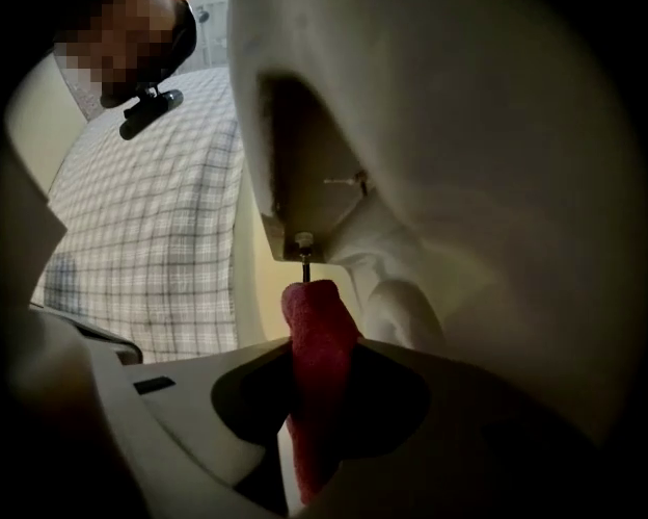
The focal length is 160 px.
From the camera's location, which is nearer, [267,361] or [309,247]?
[267,361]

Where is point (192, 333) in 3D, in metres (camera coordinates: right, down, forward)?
(-0.349, 0.198, 0.326)

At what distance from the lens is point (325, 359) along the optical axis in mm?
78

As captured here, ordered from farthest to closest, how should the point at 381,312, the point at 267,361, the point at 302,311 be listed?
the point at 381,312, the point at 302,311, the point at 267,361

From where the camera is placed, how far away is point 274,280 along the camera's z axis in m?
0.420

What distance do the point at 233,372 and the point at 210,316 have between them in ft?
1.334

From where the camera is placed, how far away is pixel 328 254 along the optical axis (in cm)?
31.9

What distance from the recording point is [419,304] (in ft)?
0.561

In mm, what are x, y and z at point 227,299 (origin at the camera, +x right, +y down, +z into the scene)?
(-233, 97, 343)

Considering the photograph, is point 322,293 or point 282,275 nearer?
point 322,293

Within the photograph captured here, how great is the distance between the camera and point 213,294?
1.182 feet

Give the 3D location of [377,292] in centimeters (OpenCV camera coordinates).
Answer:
(8.3, 5.2, 23.5)

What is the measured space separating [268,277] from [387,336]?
330 millimetres

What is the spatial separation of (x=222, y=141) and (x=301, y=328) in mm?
666

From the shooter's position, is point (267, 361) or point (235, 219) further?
point (235, 219)

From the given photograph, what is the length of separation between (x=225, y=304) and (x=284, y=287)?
0.155 meters

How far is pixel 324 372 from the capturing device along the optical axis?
76 mm

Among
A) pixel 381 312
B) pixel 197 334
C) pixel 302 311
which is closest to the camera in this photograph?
pixel 302 311

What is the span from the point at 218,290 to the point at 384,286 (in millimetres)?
389

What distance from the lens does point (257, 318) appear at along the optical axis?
0.395 m

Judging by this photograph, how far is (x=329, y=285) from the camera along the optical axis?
11.0cm

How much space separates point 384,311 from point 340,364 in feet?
0.512

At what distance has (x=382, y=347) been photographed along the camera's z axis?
2.94 inches
